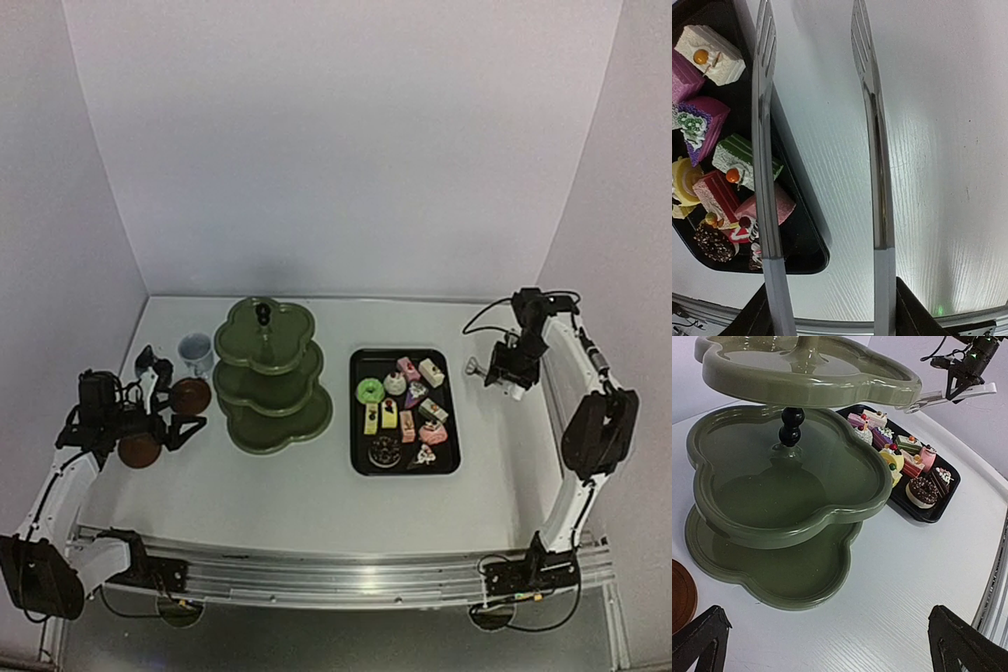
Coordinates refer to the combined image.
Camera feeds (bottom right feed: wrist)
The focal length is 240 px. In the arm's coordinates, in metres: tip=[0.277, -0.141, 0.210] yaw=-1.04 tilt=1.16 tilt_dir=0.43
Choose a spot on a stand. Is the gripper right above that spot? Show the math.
Stand: pixel (787, 487)
Spot straight below the gripper: (790, 652)
Gap right in the picture ≈ -0.026 m
Gap up in the picture ≈ 0.142 m
Picture right, in the arm's axes = (cos(yaw), sin(yaw)) = (cos(-1.04), sin(-1.04)) = (0.506, -0.862)
Picture up, in the arm's axes = (-sin(yaw), cos(yaw)) = (0.862, 0.506)
Move = gap right × picture right + gap up × picture up = -0.026 × (0.506, -0.862) + 0.142 × (0.862, 0.506) = (0.109, 0.094) m
Target = tip + move = (0.277, -0.141) + (0.109, 0.094) = (0.386, -0.047) m
Length of the move = √(0.109² + 0.094²) = 0.144 m
Lined up (within 0.02 m)? 0.144 ≥ 0.02, so no
